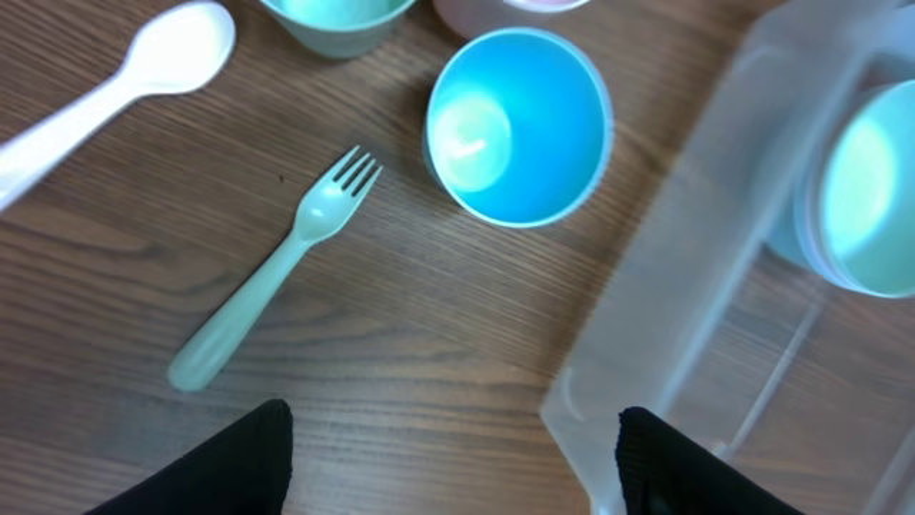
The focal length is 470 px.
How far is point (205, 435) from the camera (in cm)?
25.9
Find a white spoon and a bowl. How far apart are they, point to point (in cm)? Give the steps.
White spoon: pixel (179, 52), depth: about 22.0 cm
Bowl: pixel (519, 116), depth: about 24.8 cm
Gap across the image: about 16.8 cm
Depth gap = 24.8 - 22.0 = 2.8 cm
Total distance = sqrt(gap across the image^2 + depth gap^2) = sqrt(16.8^2 + 2.8^2) = 17.0 cm
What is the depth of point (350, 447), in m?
0.28
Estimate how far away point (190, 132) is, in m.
0.23
